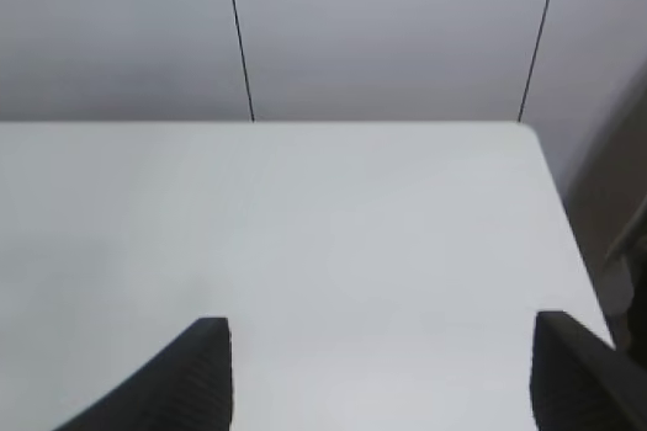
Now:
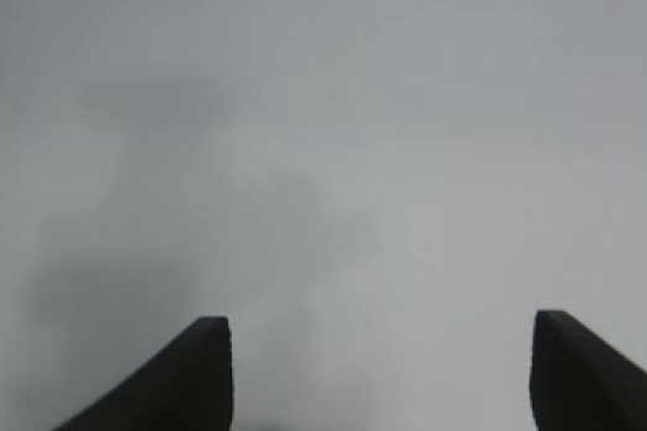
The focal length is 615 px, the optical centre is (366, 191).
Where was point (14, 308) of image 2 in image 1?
out of view
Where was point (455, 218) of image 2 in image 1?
[361, 417]
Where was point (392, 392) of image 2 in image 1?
out of view
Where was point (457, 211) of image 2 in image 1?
[363, 410]
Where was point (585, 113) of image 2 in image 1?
[451, 320]
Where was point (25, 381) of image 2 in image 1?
out of view
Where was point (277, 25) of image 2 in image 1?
[213, 269]
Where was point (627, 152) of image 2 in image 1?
[484, 348]
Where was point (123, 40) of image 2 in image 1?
[87, 293]
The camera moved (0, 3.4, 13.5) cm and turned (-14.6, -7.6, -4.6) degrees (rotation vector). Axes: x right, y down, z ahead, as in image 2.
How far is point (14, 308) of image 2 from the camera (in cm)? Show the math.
Match in image 1: out of view, so can't triangulate
Depth by eye ≈ 33.3 cm
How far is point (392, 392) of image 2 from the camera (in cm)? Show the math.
Match in image 1: out of view, so can't triangulate
Depth by eye ≈ 31.9 cm
